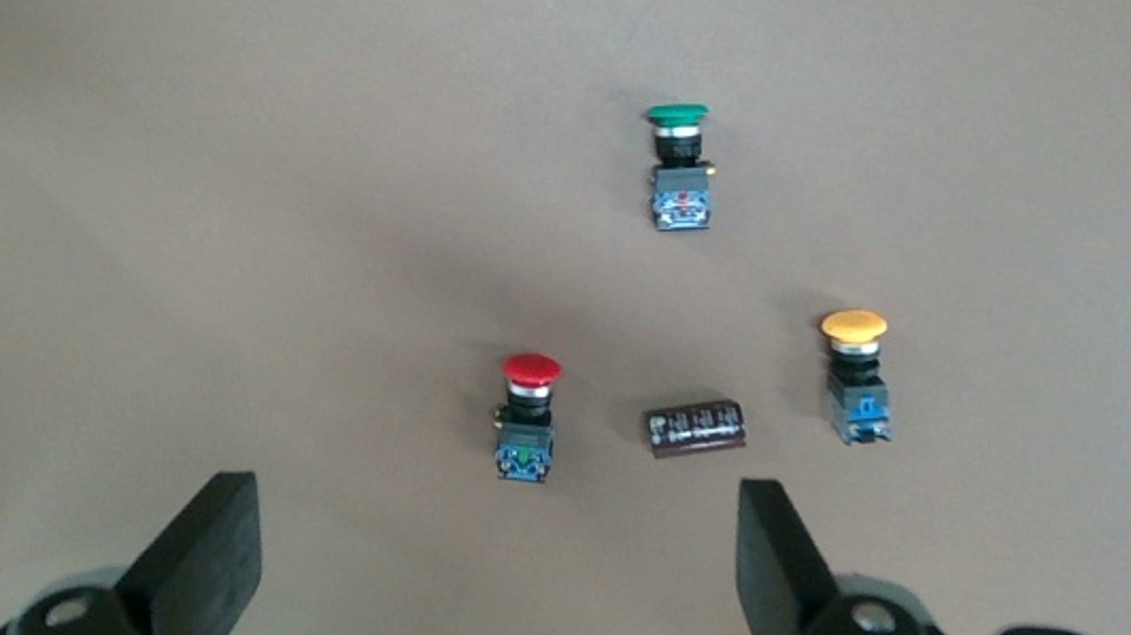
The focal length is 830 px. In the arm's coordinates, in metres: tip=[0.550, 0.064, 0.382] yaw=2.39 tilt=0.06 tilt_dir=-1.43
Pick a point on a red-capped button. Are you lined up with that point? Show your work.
Red-capped button: pixel (528, 368)
Where the gripper would land: (564, 244)
Offset right in the picture: about -0.023 m
Offset up in the picture: about -0.079 m
Picture right, in the arm's axes = (cos(yaw), sin(yaw)) = (cos(2.39), sin(2.39)) = (-0.731, 0.683)
Picture up, in the arm's axes = (-sin(yaw), cos(yaw)) = (-0.683, -0.731)
Move = offset right * picture right + offset up * picture up = -0.023 * (-0.731, 0.683) + (-0.079) * (-0.683, -0.731) = (0.071, 0.042) m
Goal = tip + move = (0.550, 0.064) + (0.071, 0.042) = (0.621, 0.106) m
Distance to move = sqrt(0.071^2 + 0.042^2) = 0.082 m
Lined up (within 0.02 m)? 0.082 >= 0.02, so no
